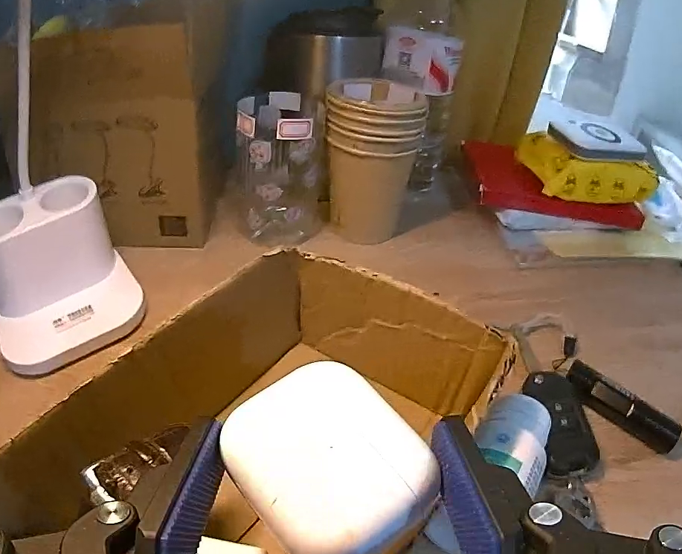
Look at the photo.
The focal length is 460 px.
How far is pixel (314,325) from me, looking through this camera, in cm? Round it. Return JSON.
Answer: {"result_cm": 25}
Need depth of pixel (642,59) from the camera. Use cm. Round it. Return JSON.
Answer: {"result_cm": 175}
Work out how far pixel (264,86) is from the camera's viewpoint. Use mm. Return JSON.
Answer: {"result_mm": 373}
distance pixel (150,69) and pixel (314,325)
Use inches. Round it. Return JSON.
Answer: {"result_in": 7}
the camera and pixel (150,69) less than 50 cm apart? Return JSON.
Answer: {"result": true}
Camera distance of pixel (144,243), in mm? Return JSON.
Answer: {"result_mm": 332}
